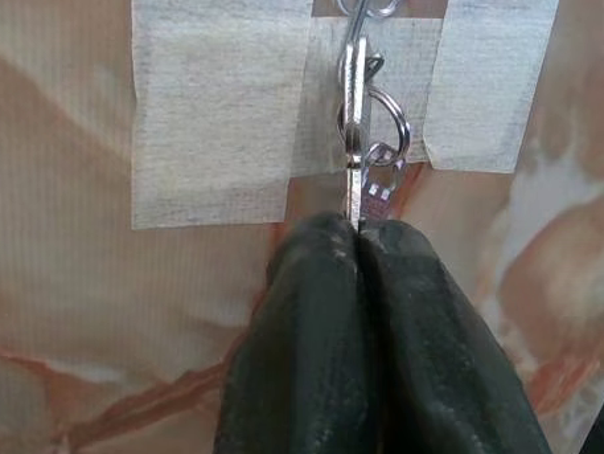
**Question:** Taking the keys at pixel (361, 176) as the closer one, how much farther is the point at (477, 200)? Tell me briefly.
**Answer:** The point at (477, 200) sits 0.026 meters further back.

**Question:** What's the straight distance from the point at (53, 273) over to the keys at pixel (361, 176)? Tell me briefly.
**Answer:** Estimated: 0.066 meters.

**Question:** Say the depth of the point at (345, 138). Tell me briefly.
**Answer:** Estimated at 0.112 meters.

